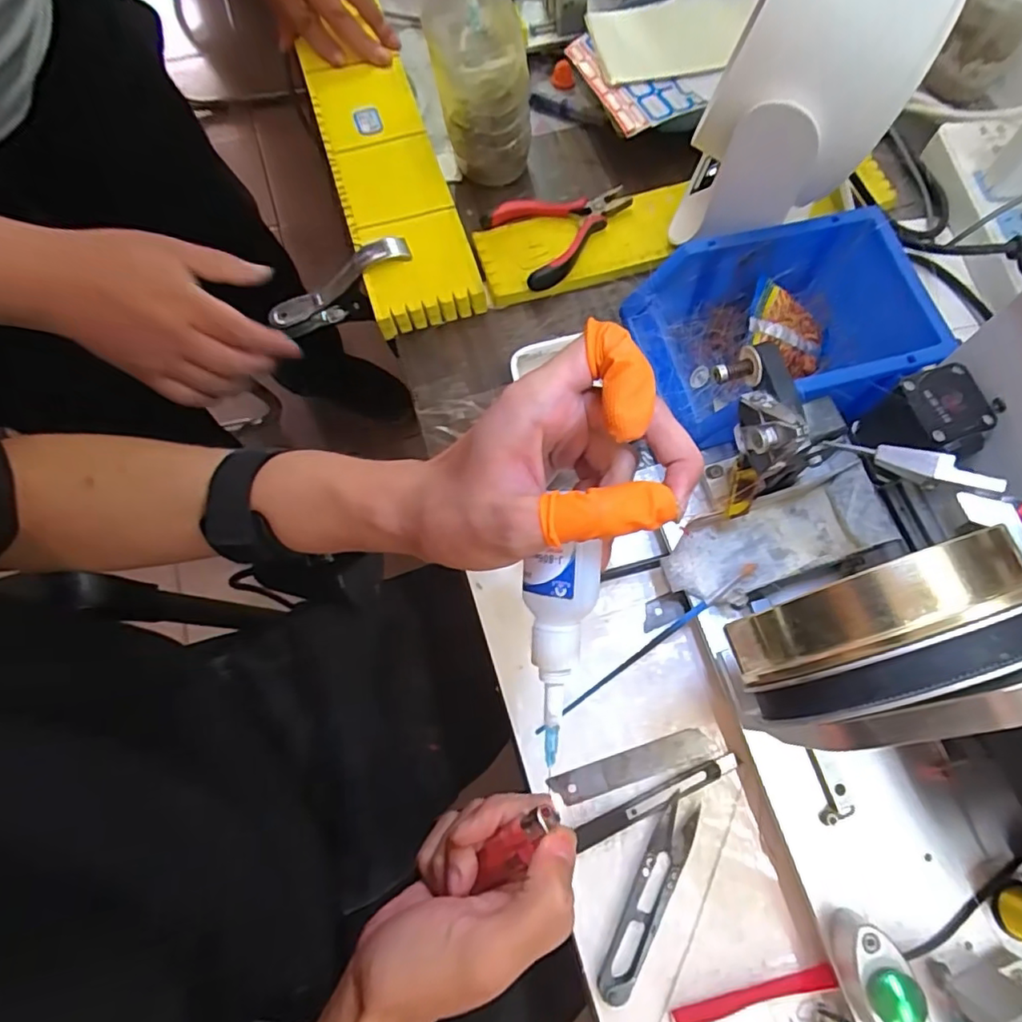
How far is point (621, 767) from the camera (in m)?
0.34
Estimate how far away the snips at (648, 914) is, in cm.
31.2
